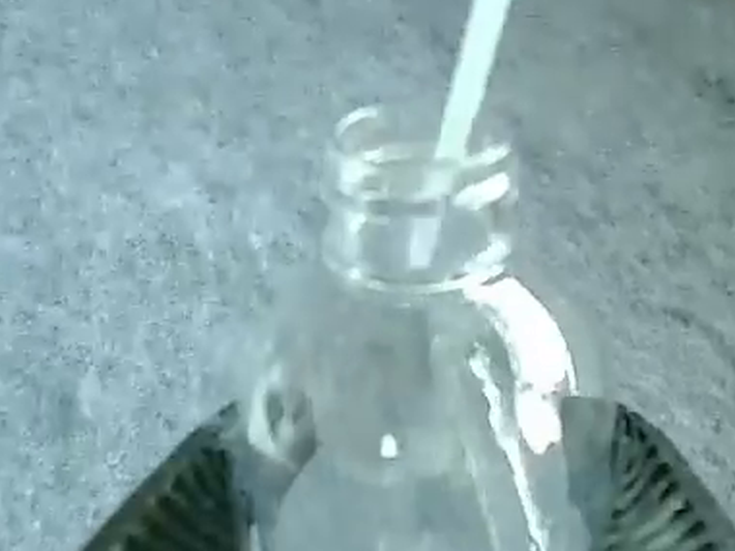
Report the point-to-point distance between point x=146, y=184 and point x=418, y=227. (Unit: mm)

195 mm

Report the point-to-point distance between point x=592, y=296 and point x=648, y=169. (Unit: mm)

66 mm

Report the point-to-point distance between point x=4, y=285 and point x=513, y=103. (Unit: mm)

182 mm

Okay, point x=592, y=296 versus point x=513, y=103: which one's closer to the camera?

Point x=592, y=296

